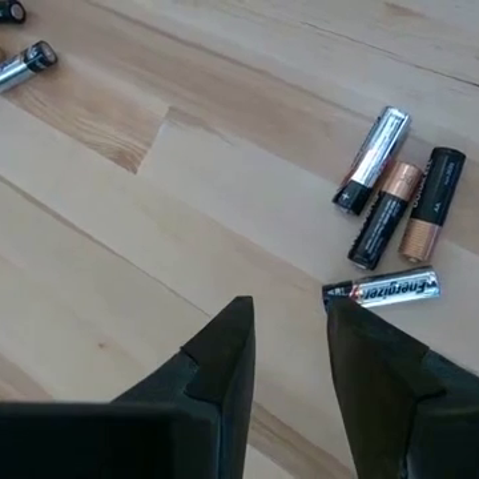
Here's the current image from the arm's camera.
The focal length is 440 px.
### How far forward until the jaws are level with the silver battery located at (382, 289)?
Approx. 72 mm.

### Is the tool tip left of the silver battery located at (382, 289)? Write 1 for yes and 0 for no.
1

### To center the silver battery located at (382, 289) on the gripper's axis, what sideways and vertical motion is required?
Right: 47 mm, then down: 28 mm.

